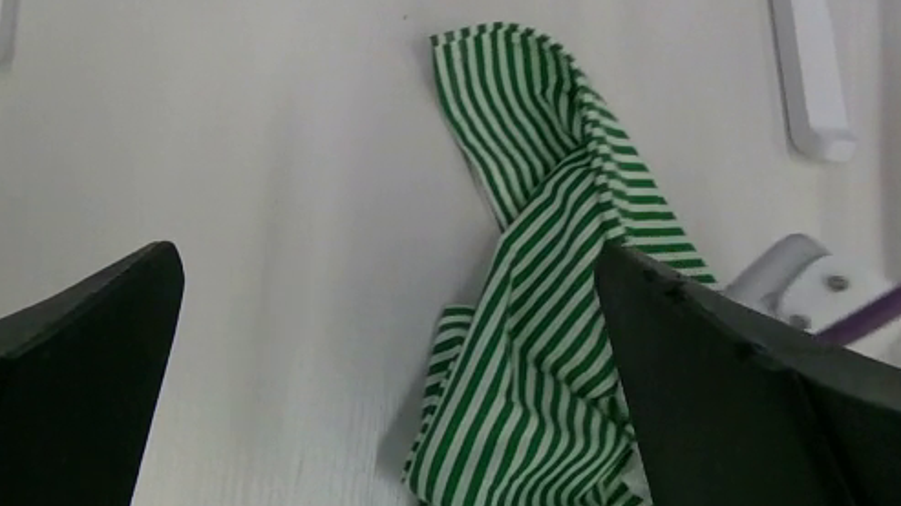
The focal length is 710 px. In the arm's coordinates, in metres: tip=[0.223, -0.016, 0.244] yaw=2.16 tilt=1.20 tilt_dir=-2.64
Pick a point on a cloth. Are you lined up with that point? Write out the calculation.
Cloth: at (521, 455)
Going straight down, the gripper lands at: (298, 354)
Offset right in the image ≈ 0.101 m
Offset up in the image ≈ -0.046 m
Image right, in the arm's axes = (cos(yaw), sin(yaw)) = (cos(2.16), sin(2.16)) = (-0.556, 0.831)
Image up, in the arm's axes = (-sin(yaw), cos(yaw)) = (-0.831, -0.556)
Move = offset right × image right + offset up × image up = 0.101 × (-0.556, 0.831) + (-0.046) × (-0.831, -0.556) = (-0.018, 0.110) m
Goal = tip + move = (0.223, -0.016) + (-0.018, 0.110) = (0.205, 0.094) m
Length of the move = √((-0.018)² + 0.110²) = 0.111 m
Lined up (within 0.02 m)? 0.111 ≥ 0.02, so no
